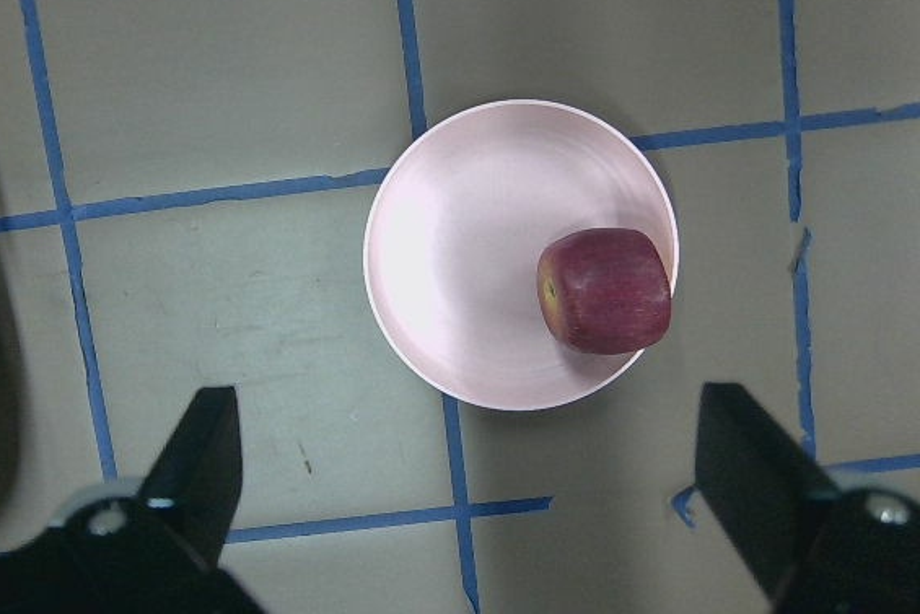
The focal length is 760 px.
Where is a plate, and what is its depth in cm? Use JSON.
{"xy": [505, 178], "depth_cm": 49.3}
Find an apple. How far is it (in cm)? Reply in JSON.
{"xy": [603, 287], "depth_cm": 42.9}
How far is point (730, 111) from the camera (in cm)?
49.1
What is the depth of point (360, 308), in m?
0.510
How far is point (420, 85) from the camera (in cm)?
49.1
